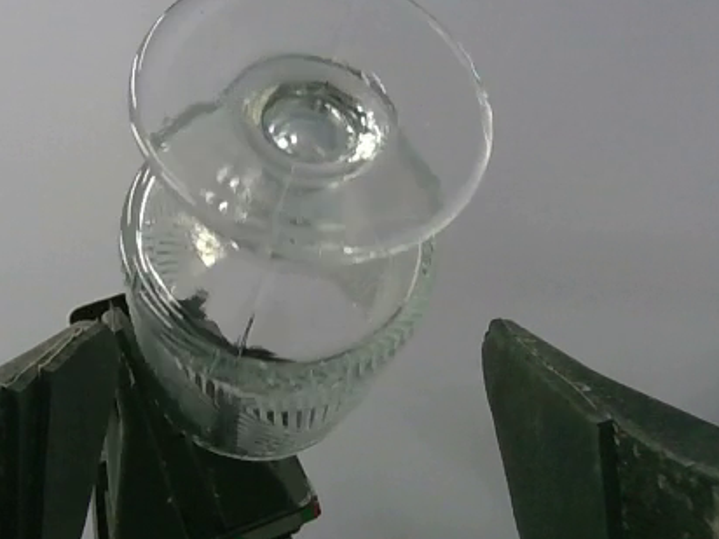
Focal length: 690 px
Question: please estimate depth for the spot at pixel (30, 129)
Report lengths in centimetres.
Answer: approx. 53.3 centimetres

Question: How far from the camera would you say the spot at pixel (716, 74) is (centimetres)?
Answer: approx. 56.6 centimetres

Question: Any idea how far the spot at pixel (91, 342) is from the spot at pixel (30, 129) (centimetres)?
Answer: approx. 47.1 centimetres

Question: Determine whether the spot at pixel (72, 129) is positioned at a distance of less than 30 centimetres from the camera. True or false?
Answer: false

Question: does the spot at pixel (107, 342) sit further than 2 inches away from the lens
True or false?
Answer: true

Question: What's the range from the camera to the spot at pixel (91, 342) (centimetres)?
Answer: approx. 13.2 centimetres

